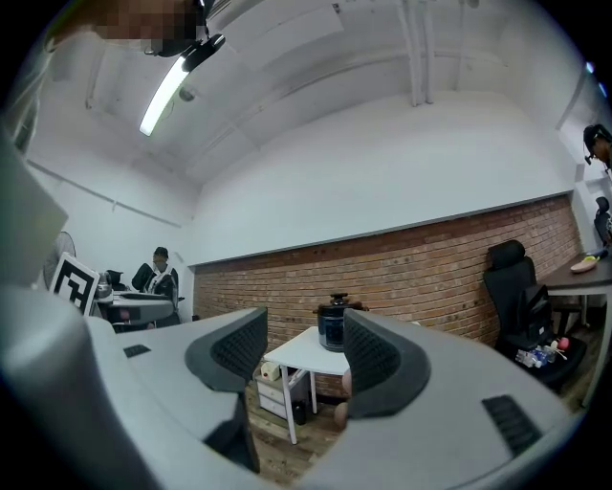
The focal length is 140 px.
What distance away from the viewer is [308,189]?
130.5 cm

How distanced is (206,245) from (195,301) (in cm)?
105.9

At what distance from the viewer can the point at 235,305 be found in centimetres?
156.2

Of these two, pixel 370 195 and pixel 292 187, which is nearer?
pixel 370 195

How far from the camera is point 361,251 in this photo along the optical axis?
1.096 metres

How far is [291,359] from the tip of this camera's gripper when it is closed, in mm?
662

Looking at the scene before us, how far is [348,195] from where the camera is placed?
110.8 centimetres

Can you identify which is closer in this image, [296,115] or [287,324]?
[287,324]

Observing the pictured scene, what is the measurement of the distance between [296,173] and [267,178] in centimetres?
42.8

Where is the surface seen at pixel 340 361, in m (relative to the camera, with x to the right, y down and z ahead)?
(0.149, 0.507, 0.505)

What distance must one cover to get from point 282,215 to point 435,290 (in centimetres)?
139.2

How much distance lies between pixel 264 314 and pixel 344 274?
3.595ft

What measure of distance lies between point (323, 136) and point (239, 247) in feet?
5.140

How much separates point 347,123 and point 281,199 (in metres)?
1.132

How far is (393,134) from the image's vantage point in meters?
1.049

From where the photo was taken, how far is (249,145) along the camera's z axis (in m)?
1.959

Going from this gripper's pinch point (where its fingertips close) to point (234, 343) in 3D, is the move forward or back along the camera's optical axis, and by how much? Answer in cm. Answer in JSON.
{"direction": "back", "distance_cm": 4.7}

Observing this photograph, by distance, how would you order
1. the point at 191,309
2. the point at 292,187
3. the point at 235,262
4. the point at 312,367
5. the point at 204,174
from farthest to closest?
the point at 204,174
the point at 191,309
the point at 235,262
the point at 292,187
the point at 312,367

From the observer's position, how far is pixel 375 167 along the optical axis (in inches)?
41.72

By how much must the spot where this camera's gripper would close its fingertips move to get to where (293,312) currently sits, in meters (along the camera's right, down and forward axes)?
(-0.106, 0.578, 1.110)

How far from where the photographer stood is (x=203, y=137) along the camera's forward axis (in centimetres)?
169.5

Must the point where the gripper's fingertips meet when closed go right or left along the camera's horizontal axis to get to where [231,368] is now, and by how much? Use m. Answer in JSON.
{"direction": "left", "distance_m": 0.030}

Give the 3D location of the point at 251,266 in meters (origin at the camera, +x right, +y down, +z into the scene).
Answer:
(-0.628, 0.285, 1.595)

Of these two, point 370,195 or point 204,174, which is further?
point 204,174

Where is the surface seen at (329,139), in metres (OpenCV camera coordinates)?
(0.254, -1.104, 1.368)

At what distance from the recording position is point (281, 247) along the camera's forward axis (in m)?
1.280

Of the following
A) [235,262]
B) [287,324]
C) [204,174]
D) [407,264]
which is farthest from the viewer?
[204,174]
